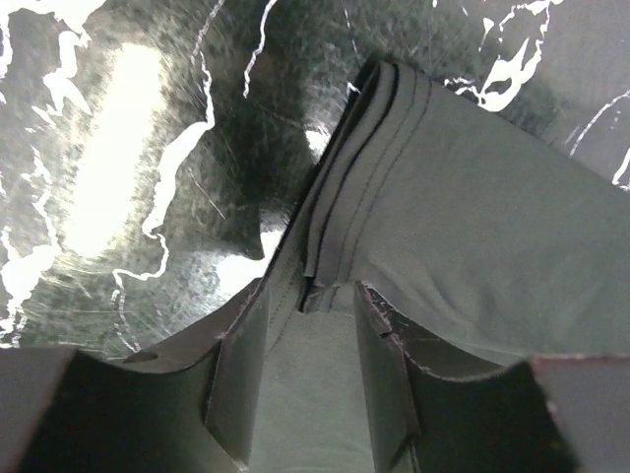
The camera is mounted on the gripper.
Given the spot at pixel x=450, y=90 and the spot at pixel x=217, y=341, return the one farther from the camera.
Answer: That's the spot at pixel x=450, y=90.
How far is the folded hem at x=354, y=197 from me, looking through this camera?
Answer: The depth is 15.5 cm.
Compute the depth of the spot at pixel x=239, y=374 in camera coordinates.
Answer: Depth: 9.6 cm.
Compute the depth of the spot at pixel x=231, y=339 in camera coordinates.
Answer: It's about 8.7 cm away.
How distant is the spot at pixel x=557, y=302 from the folded hem at x=354, y=197?
Answer: Somewhere around 14.6 cm.
Which is closer to where the photo was taken from, the spot at pixel x=557, y=302 or the spot at pixel x=363, y=114?
Answer: The spot at pixel x=363, y=114 is closest.
